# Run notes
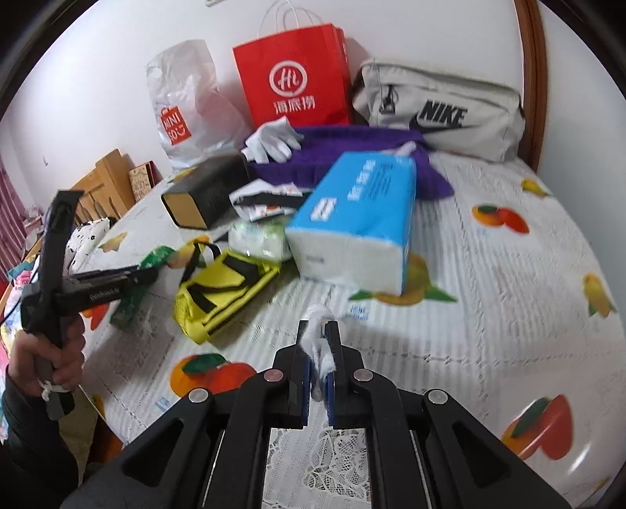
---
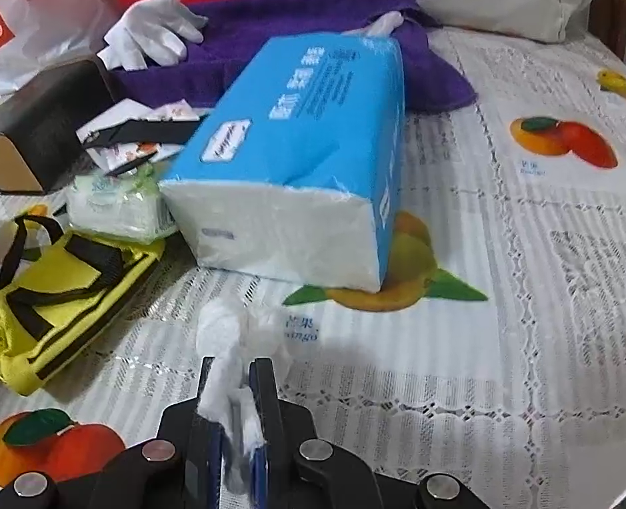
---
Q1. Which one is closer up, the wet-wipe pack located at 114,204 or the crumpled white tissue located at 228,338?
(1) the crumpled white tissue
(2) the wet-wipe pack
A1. 1

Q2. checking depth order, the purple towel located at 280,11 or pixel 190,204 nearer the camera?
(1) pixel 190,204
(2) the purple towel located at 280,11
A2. 1

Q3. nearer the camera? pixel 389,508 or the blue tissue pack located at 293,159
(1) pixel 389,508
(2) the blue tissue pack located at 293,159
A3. 1

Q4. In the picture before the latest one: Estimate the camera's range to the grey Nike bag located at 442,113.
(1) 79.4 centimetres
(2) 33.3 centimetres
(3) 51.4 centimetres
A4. 2

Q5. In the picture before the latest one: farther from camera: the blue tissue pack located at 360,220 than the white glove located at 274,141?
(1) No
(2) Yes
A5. 1

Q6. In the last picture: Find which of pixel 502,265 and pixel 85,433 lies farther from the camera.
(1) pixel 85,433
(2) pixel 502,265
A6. 2

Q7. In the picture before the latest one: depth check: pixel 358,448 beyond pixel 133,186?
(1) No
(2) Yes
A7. 1

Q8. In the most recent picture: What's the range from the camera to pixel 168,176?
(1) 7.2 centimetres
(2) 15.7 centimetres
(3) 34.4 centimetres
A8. 2

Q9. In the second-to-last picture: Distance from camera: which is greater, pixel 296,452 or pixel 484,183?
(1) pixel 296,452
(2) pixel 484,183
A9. 2

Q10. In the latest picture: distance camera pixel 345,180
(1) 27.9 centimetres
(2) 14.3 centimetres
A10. 2

